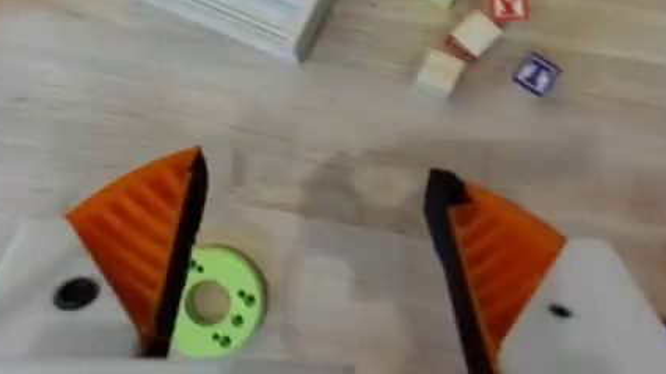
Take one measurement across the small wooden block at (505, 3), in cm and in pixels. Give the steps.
True size: about 3.3 cm
Opposite edges: (487, 3), (528, 3)
Apparent size = 528 - 487 = 41 px
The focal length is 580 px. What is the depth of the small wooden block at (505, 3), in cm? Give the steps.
Depth = focal length * true size / apparent size = 580 * 3.3 / 41 = 46.7 cm
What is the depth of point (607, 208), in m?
0.472
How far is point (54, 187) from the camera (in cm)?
50.1
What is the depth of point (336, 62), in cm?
49.9
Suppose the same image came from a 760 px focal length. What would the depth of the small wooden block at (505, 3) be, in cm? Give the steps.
Depth = focal length * true size / apparent size = 760 * 3.3 / 41 = 61.2 cm
